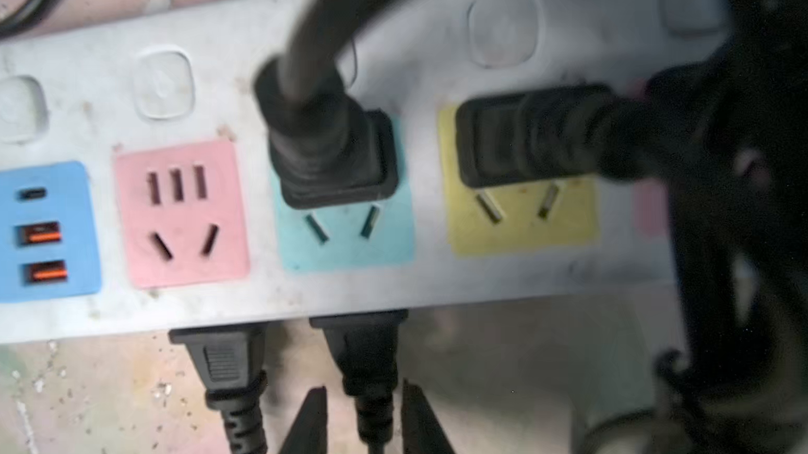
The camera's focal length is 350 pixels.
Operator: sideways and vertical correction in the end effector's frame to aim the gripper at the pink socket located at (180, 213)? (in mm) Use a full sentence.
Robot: The alignment correction needed for the pink socket located at (180, 213) in the end effector's frame is 46 mm left and 44 mm up.
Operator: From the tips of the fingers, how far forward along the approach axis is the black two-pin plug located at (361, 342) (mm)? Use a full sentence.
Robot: The gripper's remaining advance to be level with the black two-pin plug located at (361, 342) is 8 mm.
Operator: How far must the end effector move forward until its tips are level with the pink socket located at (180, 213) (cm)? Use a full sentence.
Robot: The forward distance from the fingertips along the tool axis to the pink socket located at (180, 213) is 1.7 cm.
